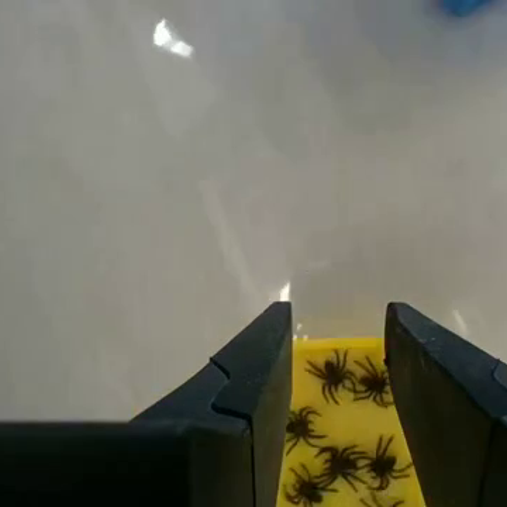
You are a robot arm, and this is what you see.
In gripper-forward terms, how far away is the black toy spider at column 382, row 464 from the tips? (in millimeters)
117

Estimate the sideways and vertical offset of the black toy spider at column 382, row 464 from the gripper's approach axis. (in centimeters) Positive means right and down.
[+3.6, +16.0]

